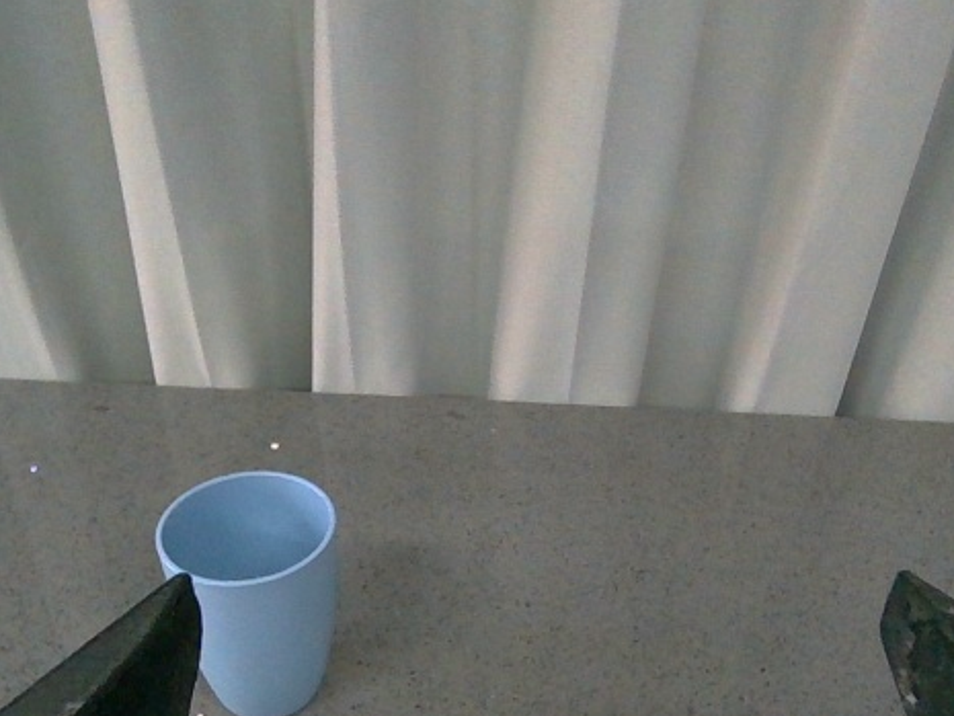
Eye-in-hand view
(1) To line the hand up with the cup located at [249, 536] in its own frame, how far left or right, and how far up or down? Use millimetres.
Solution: Left by 114 mm, down by 186 mm.
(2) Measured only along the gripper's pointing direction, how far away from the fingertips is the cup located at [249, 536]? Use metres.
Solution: ~0.257 m.
